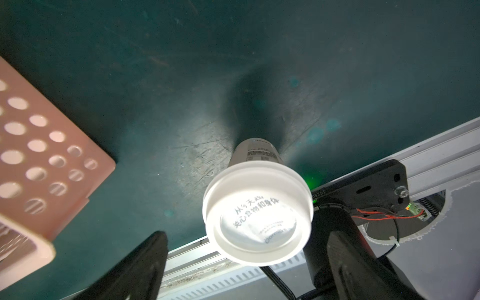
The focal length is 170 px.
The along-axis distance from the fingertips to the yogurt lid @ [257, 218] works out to 6 mm.
